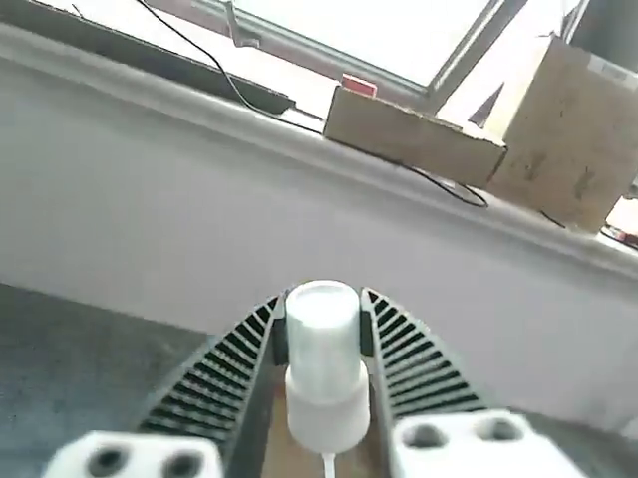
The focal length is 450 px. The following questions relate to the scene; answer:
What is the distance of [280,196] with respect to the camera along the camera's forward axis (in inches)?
20.08

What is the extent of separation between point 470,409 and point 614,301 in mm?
654

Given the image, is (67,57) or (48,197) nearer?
(67,57)

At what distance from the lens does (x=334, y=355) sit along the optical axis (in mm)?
122

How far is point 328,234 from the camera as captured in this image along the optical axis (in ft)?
1.749

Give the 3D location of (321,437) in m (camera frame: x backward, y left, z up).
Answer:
(-0.133, -0.001, -0.058)

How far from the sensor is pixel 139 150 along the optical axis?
474 millimetres

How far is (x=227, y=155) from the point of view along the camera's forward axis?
48.7 centimetres

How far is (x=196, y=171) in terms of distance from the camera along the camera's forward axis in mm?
489

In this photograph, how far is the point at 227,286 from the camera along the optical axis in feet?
1.769

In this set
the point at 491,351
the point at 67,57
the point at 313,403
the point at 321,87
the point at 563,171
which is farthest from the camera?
the point at 321,87

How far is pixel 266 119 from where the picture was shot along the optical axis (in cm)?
40.4

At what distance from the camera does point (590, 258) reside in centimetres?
53.7

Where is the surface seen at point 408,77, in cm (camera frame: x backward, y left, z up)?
(-71.0, -14.0, 25.6)

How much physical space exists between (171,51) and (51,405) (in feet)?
1.002

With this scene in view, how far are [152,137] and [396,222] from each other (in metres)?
0.288

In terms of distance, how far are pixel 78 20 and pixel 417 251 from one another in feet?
1.362

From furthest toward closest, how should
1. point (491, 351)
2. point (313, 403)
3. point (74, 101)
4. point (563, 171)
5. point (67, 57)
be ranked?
point (491, 351)
point (563, 171)
point (74, 101)
point (67, 57)
point (313, 403)

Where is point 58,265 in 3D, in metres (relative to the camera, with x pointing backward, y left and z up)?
(-0.505, 0.292, -0.029)

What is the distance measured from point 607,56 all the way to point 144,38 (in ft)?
1.573

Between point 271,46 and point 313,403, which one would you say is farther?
point 271,46

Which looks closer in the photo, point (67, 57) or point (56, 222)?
point (67, 57)

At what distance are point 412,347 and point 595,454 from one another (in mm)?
694
